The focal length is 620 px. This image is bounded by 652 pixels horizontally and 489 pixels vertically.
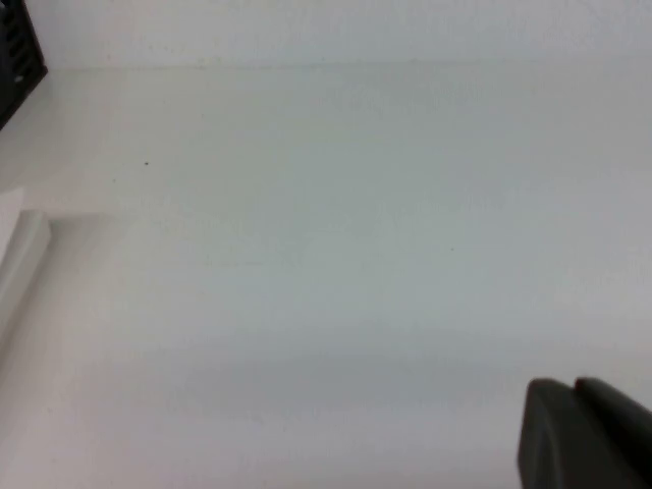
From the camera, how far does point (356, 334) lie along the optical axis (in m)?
0.328

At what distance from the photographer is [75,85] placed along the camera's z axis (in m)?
0.553

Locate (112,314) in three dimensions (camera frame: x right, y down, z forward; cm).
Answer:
(-11.7, 3.1, 34.4)

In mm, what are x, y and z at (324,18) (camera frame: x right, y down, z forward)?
(0, -209, 542)

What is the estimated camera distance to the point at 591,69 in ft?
1.787

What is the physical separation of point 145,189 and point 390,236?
175 millimetres

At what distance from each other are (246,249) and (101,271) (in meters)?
0.086

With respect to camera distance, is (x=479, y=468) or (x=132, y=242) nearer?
(x=479, y=468)

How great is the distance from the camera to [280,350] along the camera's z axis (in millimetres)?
321

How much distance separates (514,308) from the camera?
0.338 meters

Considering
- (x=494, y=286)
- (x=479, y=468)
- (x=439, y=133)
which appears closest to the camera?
(x=479, y=468)

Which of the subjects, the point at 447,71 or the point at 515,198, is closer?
the point at 515,198

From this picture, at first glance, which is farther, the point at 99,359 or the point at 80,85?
the point at 80,85

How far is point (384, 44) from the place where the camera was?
21.86 inches

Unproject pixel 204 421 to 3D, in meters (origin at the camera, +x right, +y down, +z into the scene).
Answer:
(-0.056, 0.077, 0.291)

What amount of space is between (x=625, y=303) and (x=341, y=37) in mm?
341

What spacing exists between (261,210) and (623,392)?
237 millimetres

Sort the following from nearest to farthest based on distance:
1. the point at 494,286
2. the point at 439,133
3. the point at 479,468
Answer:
1. the point at 479,468
2. the point at 494,286
3. the point at 439,133

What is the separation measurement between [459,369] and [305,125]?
0.255 meters

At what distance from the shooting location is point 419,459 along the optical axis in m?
0.273

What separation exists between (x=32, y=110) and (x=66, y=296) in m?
0.242

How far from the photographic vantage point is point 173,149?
46.9 cm

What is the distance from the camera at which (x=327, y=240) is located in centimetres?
38.5
